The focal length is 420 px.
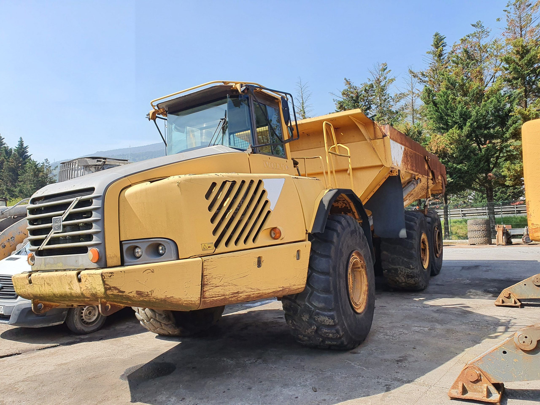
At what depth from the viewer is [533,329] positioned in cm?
299

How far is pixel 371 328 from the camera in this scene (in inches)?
205

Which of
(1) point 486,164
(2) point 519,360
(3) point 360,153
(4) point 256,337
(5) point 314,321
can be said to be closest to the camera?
(2) point 519,360

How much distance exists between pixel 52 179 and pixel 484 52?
153ft

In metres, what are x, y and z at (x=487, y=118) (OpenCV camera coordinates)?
(10.89, -4.21, 20.84)

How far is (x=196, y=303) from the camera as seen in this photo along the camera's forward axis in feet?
10.4

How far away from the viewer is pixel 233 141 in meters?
4.30

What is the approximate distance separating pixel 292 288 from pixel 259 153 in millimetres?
1404

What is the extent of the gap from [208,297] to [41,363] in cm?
287

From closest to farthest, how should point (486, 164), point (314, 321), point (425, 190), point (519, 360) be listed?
point (519, 360) → point (314, 321) → point (425, 190) → point (486, 164)

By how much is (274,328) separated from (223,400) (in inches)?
88.0

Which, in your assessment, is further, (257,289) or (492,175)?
(492,175)

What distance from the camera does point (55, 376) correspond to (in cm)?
427

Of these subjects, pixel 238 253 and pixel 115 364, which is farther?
pixel 115 364

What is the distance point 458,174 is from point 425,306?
1675cm

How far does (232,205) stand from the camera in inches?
136

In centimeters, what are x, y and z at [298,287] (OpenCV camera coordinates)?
(27, 80, 391)

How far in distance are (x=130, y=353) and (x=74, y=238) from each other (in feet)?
7.10

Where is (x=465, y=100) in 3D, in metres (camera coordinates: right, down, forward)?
(10.30, -5.38, 21.97)

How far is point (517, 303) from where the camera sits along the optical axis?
6.13 m

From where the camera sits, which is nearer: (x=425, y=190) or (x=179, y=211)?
(x=179, y=211)

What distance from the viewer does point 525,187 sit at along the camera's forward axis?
2.99 m

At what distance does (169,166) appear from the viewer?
359 centimetres
